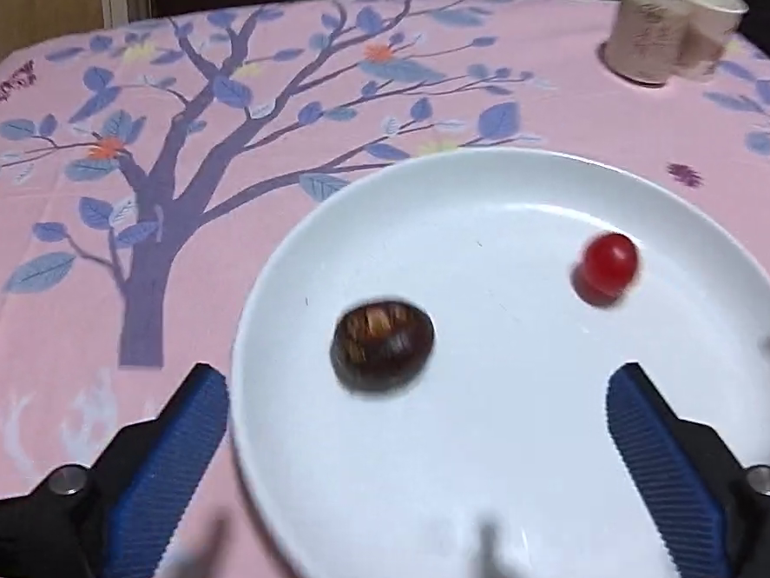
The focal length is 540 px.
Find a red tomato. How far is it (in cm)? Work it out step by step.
Pixel: (608, 259)
Opposite edges: (609, 233), (609, 296)
Apparent span = 296 - 233 = 63 px
True span ~ 3.1 cm
Distance from the camera = focal length * true span / apparent span = 540 * 3.1 / 63 = 26.6 cm
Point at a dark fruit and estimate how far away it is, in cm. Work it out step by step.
Pixel: (382, 342)
Opposite edges: (332, 345), (432, 345)
Apparent span = 432 - 332 = 100 px
True span ~ 4.1 cm
Distance from the camera = focal length * true span / apparent span = 540 * 4.1 / 100 = 22.1 cm
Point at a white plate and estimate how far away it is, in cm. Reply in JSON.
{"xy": [464, 514], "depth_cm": 18.0}
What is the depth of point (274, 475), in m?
0.16
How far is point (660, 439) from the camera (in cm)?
8.5
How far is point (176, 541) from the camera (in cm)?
16.5
